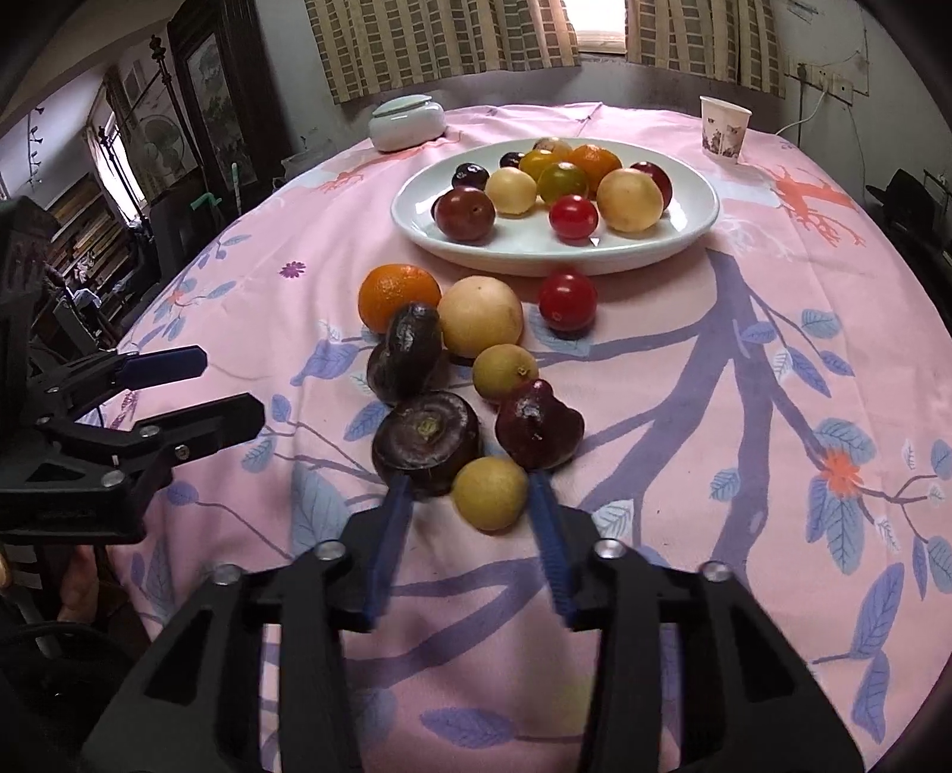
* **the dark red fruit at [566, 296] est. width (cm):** 2.9
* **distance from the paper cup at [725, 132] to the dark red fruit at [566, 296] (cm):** 40.2
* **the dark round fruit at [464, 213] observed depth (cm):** 22.0
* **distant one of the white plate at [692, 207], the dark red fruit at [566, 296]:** white plate
